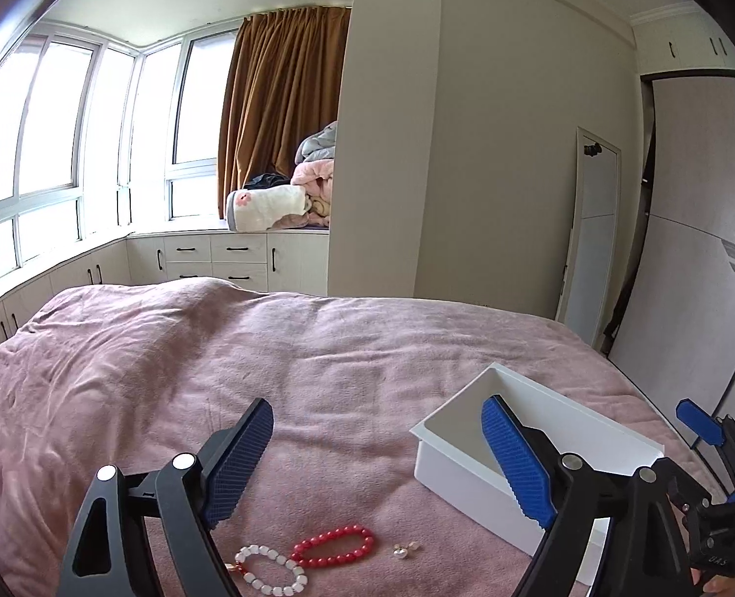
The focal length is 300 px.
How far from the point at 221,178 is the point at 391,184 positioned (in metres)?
1.365

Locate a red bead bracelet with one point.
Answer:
[333,547]

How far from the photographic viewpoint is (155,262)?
1.534 meters

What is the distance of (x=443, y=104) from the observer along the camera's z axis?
1063mm

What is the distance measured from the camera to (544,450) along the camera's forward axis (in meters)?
0.071

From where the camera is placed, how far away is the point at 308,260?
1556 mm

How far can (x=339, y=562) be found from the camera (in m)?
0.202

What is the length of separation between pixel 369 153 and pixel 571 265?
1126mm

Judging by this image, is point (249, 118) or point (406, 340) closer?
point (406, 340)

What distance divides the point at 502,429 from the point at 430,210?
1.234m

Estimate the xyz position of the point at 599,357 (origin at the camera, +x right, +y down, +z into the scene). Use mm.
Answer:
(543, 127, 540)

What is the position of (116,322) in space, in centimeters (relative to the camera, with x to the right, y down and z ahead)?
(-55.8, 4.0, 49.3)

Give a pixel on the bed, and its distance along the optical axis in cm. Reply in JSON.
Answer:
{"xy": [224, 354], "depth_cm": 47.4}

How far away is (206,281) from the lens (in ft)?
2.192

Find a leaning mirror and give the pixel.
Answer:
[591,238]

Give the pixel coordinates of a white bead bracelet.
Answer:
[271, 571]

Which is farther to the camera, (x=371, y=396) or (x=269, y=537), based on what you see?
(x=371, y=396)

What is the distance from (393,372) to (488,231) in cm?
102.3

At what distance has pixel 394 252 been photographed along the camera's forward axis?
1.232 metres

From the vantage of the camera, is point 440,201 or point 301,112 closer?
point 440,201

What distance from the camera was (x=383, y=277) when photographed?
127.1 centimetres
